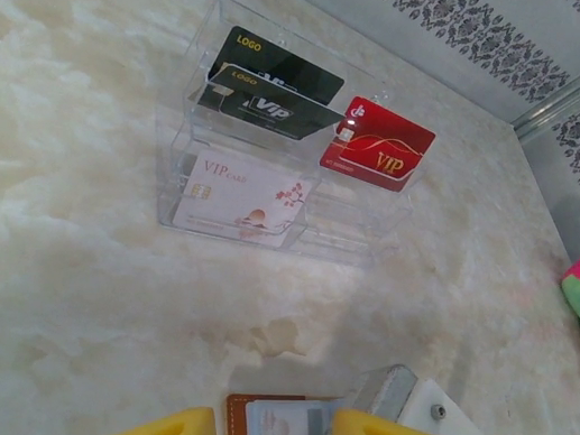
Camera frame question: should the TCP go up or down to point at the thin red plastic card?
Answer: up
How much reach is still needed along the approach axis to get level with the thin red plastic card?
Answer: about 272 mm
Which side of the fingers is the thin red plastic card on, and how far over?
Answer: right 78 mm
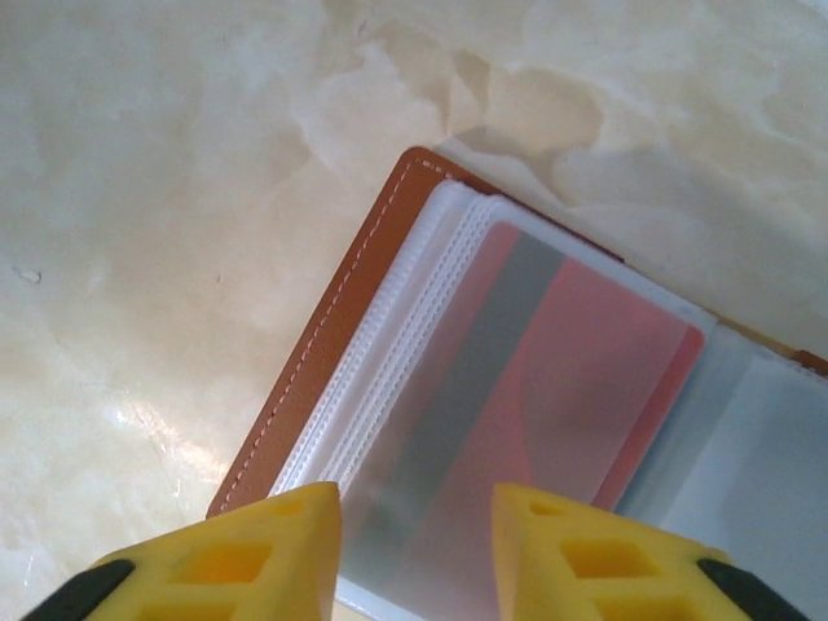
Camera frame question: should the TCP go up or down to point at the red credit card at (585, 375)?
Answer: up
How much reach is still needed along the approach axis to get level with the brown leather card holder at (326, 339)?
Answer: about 40 mm
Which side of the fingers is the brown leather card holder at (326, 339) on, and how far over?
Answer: left 22 mm
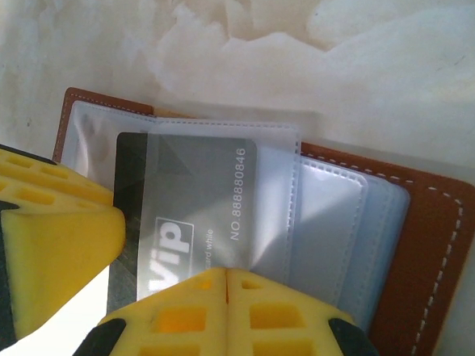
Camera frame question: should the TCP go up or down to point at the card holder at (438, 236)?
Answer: up
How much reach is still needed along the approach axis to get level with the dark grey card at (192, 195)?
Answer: about 18 mm
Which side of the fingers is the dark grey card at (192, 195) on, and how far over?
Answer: left 10 mm
